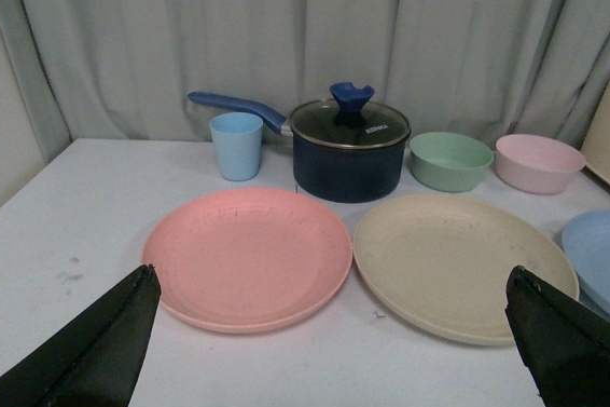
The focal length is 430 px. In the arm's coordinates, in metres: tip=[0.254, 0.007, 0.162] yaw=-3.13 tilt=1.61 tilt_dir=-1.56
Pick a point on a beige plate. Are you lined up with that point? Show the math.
Beige plate: pixel (462, 262)
Where the gripper would land if lowered vertically: below the image
Error right in the image ≈ 0.195 m
Error up in the image ≈ 0.299 m
Image right, in the arm's axes = (cos(yaw), sin(yaw)) = (cos(-3.13), sin(-3.13)) = (-1.000, -0.012)
Image up, in the arm's axes = (-sin(yaw), cos(yaw)) = (0.012, -1.000)
Move = error right · image right + error up · image up = 0.195 · (-1.000, -0.012) + 0.299 · (0.012, -1.000) = (-0.191, -0.301) m
New position = tip + move = (0.254, 0.007) + (-0.191, -0.301) = (0.063, -0.294) m
Distance to move = √((-0.191)² + (-0.301)²) = 0.356 m
Lined up (within 0.02 m)? 0.356 ≥ 0.02, so no
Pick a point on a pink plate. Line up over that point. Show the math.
Pink plate: pixel (248, 254)
Where the gripper would land if lowered vertically: below the image
Error right in the image ≈ -0.043 m
Error up in the image ≈ 0.316 m
Image right, in the arm's axes = (cos(yaw), sin(yaw)) = (cos(-3.13), sin(-3.13)) = (-1.000, -0.012)
Image up, in the arm's axes = (-sin(yaw), cos(yaw)) = (0.012, -1.000)
Move = error right · image right + error up · image up = -0.043 · (-1.000, -0.012) + 0.316 · (0.012, -1.000) = (0.047, -0.315) m
New position = tip + move = (0.254, 0.007) + (0.047, -0.315) = (0.301, -0.308) m
Distance to move = √(0.047² + (-0.315)²) = 0.318 m
Lined up already (within 0.02 m)? 0.318 ≥ 0.02, so no
